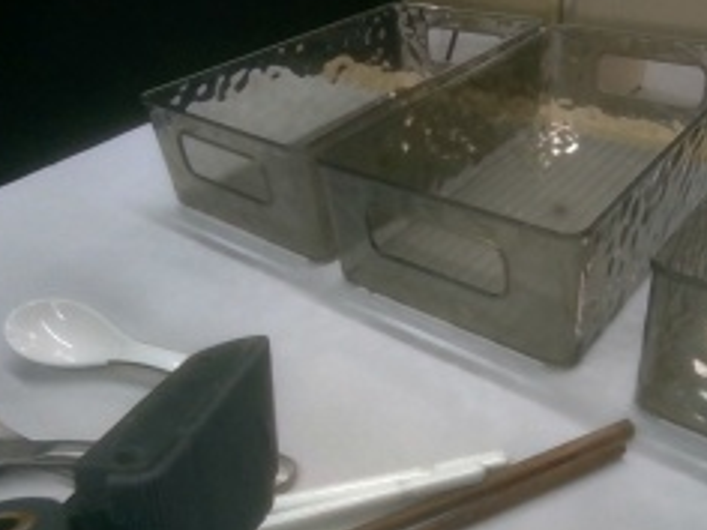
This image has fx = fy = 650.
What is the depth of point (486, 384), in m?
0.308
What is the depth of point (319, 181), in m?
0.360
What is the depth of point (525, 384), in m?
0.306
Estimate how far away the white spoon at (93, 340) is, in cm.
35.7
